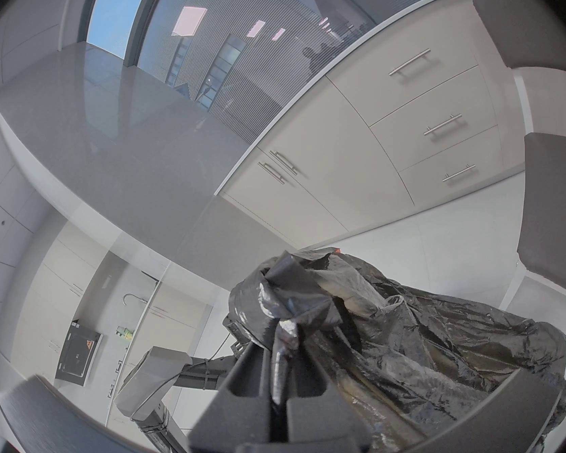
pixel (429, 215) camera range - 72.7 centimetres
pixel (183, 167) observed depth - 87.8 centimetres
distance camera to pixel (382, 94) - 42.5 centimetres
